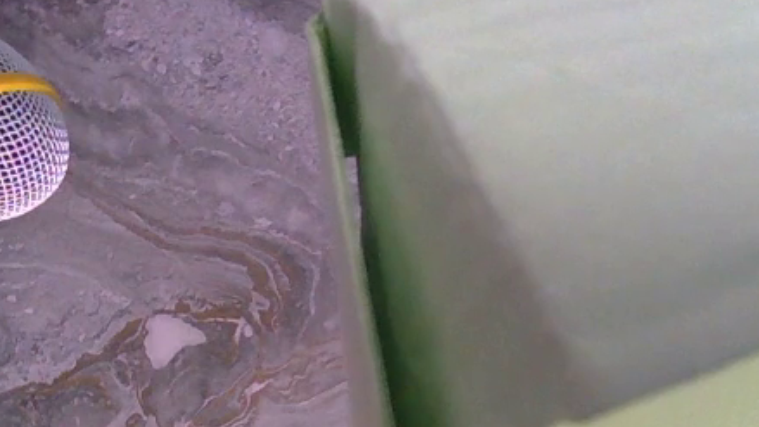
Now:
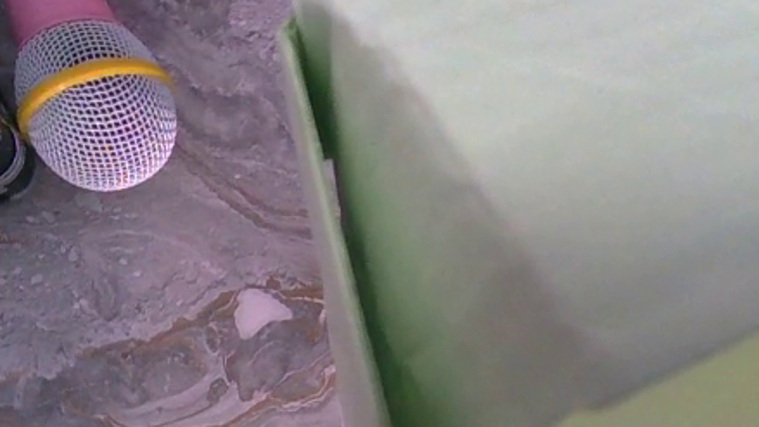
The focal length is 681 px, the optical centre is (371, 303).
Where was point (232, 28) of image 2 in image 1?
[109, 38]
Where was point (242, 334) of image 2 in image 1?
[155, 363]
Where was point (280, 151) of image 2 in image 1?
[175, 167]
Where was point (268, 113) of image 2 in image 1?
[159, 128]
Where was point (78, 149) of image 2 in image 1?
out of view
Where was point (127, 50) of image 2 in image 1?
[11, 64]
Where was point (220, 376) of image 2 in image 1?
[136, 410]
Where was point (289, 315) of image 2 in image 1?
[203, 338]
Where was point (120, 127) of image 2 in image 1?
[13, 150]
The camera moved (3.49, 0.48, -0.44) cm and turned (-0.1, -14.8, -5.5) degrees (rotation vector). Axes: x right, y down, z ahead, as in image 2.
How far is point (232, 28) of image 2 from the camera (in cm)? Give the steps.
In image 1: (109, 38)
Lens distortion: small
With the camera's turn undone = (109, 38) rotated by (0.1, 14.8, 5.5) degrees = (321, 37)
Disparity in x = 321 − 232 = 89 px
Pixels from centre = 321 − 371 = -50 px
Depth = (focal length × move right − pixels from centre × move ahead) ÷ disparity = (681 × 3.49 − (-50) × (-0.44)) ÷ 89 = (2376.69 − 22) ÷ 89 = 2354.69 ÷ 89 = 26.5 cm
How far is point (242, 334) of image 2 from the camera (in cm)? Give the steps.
In image 1: (155, 363)
Lens distortion: small
With the camera's turn undone = (155, 363) rotated by (0.1, 14.8, 5.5) degrees = (333, 347)
Disparity in x = 333 − 242 = 91 px
Pixels from centre = 333 − 371 = -38 px
Depth = (focal length × move right − pixels from centre × move ahead) ÷ disparity = (681 × 3.49 − (-38) × (-0.44)) ÷ 91 = (2376.69 − 16.72) ÷ 91 = 2359.97 ÷ 91 = 25.9 cm
